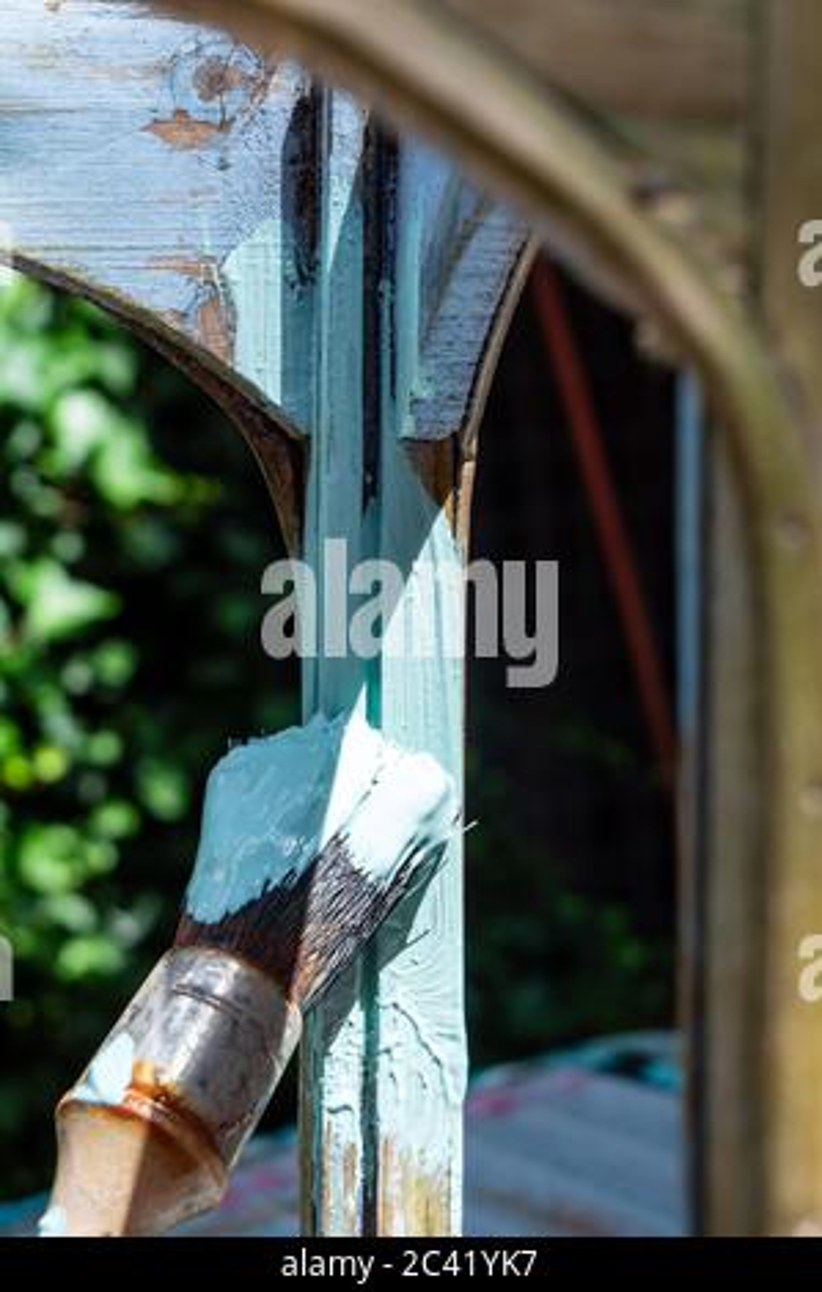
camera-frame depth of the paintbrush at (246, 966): 77.1cm
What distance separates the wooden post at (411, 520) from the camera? 83.0cm
